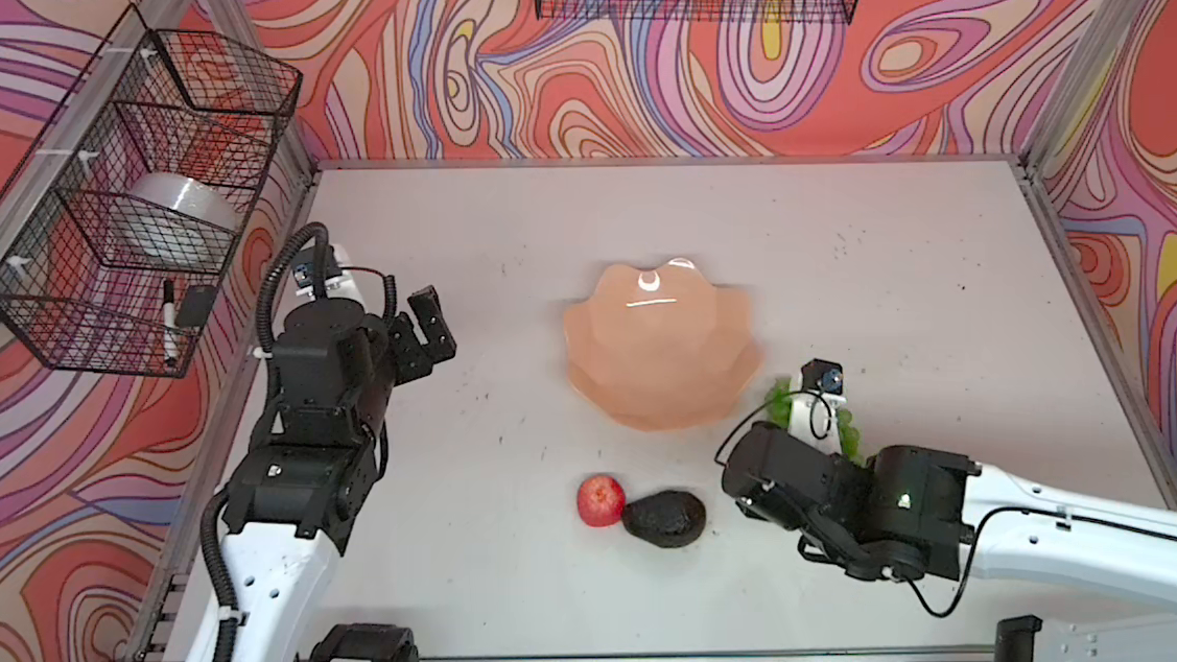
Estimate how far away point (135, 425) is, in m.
0.85
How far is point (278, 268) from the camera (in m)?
0.52
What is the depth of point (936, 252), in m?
1.13
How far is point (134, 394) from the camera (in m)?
0.86
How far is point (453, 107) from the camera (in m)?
1.20
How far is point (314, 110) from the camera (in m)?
1.19
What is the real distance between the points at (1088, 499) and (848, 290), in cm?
62.1
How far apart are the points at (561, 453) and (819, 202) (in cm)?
56.3
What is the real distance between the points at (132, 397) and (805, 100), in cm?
98.2
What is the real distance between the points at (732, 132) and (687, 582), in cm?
69.4
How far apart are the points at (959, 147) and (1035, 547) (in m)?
0.92
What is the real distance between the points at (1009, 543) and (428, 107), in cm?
98.7
